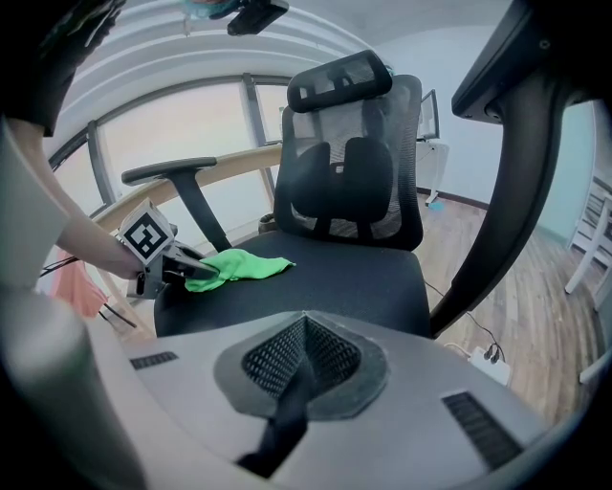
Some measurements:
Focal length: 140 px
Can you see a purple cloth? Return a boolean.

false

Can the camera see the bright green cloth right now? Return a boolean.

true

